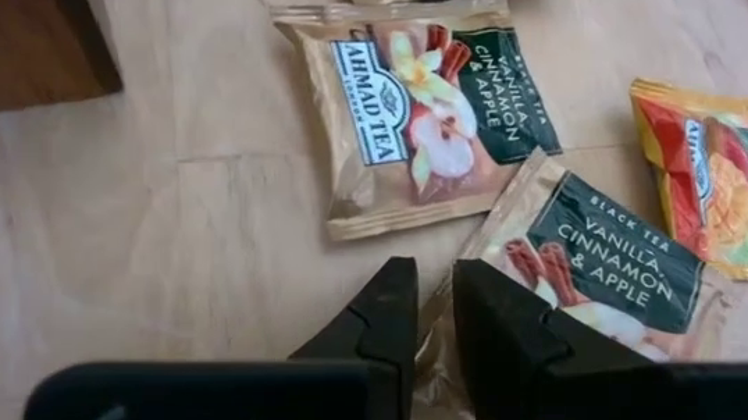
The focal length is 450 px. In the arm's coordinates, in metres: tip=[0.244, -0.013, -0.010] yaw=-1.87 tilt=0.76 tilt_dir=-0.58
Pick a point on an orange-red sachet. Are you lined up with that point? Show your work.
Orange-red sachet: at (723, 182)
Spot straight below the gripper: (431, 268)
Offset right in the picture ≈ 0.096 m
Offset up in the picture ≈ 0.031 m
Picture right, in the arm's axes = (cos(yaw), sin(yaw)) = (cos(-1.87), sin(-1.87)) = (-0.295, -0.956)
Picture up, in the arm's axes = (-sin(yaw), cos(yaw)) = (0.956, -0.295)
Move = offset right * picture right + offset up * picture up = 0.096 * (-0.295, -0.956) + 0.031 * (0.956, -0.295) = (0.001, -0.101) m
Goal = tip + move = (0.244, -0.013) + (0.001, -0.101) = (0.245, -0.114) m
Length of the move = sqrt(0.001^2 + (-0.101)^2) = 0.101 m
Lined up (within 0.02 m)? 0.101 >= 0.02, so no
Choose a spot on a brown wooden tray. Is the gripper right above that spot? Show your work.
Brown wooden tray: at (18, 15)
Spot straight below the gripper: (431, 268)
Offset right in the picture ≈ -0.083 m
Offset up in the picture ≈ 0.032 m
Picture right, in the arm's axes = (cos(yaw), sin(yaw)) = (cos(-1.87), sin(-1.87)) = (-0.295, -0.956)
Picture up, in the arm's axes = (-sin(yaw), cos(yaw)) = (0.956, -0.295)
Move = offset right * picture right + offset up * picture up = -0.083 * (-0.295, -0.956) + 0.032 * (0.956, -0.295) = (0.055, 0.070) m
Goal = tip + move = (0.244, -0.013) + (0.055, 0.070) = (0.299, 0.057) m
Length of the move = sqrt(0.055^2 + 0.070^2) = 0.089 m
Lined up (within 0.02 m)? 0.089 >= 0.02, so no
